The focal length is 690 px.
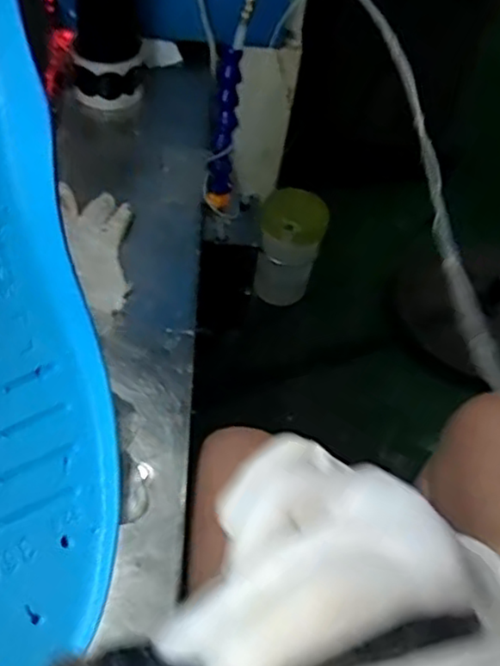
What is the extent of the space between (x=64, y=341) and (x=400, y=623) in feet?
0.46

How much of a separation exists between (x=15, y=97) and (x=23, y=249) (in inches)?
1.79

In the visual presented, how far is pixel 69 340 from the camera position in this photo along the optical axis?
0.23 meters

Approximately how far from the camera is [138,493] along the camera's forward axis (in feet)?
0.82

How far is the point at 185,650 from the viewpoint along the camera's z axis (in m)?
0.21

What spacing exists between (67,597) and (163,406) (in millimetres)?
362

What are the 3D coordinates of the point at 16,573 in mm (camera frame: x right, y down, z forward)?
(-77, 80, 220)

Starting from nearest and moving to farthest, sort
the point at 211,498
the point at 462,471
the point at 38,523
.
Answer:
the point at 38,523 → the point at 211,498 → the point at 462,471

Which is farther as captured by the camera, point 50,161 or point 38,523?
point 38,523

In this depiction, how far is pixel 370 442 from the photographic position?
141.6cm

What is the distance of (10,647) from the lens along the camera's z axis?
216mm

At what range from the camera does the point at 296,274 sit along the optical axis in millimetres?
860

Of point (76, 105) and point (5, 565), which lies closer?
point (5, 565)

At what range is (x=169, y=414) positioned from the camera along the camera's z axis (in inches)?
23.20

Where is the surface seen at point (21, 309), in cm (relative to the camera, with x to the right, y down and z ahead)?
(-7.4, -0.8, 22.0)

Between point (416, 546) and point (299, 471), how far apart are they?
0.157 ft

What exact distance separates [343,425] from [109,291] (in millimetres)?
883

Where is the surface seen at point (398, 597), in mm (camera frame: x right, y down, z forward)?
(45, 81, 209)

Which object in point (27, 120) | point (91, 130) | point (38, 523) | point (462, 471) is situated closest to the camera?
point (27, 120)

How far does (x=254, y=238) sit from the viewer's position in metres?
0.82

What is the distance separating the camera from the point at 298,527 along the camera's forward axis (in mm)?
237

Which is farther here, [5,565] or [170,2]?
[170,2]

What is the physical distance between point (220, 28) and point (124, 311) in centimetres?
45.3
